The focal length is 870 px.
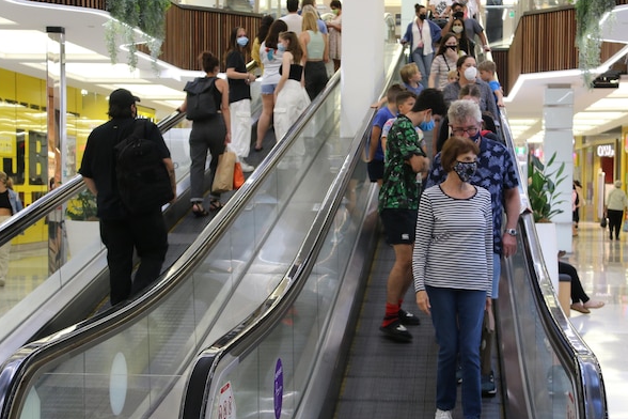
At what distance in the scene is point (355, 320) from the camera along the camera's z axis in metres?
6.49

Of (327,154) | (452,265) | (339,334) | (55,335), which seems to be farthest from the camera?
(327,154)

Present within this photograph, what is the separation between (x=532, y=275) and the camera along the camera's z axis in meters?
4.35

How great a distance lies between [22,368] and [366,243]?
487cm

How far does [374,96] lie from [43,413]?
826 centimetres

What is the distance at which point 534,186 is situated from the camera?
390 inches

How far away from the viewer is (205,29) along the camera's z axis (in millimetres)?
17654

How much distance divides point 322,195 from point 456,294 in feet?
14.4

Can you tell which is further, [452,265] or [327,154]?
[327,154]

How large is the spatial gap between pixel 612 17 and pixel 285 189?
562 centimetres

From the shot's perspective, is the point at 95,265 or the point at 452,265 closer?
the point at 452,265

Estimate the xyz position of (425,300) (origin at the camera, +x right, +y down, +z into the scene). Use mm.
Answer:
(579, 473, 4498)

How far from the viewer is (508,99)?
21.6 meters

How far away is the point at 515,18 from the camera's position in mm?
20416

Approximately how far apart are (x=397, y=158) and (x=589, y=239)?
2030 cm

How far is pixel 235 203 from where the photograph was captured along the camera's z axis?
660 centimetres

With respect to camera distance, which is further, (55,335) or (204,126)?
(204,126)

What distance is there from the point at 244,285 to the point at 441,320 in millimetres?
2770

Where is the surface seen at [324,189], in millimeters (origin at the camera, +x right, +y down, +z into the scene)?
(105, -201, 8905)

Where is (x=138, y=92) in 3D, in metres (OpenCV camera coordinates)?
(-4.34, -2.89, 21.84)

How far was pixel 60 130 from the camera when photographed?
42.6 ft

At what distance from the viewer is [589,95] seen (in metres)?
21.1

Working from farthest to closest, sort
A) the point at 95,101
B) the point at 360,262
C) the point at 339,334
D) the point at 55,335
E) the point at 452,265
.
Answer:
1. the point at 95,101
2. the point at 360,262
3. the point at 339,334
4. the point at 452,265
5. the point at 55,335
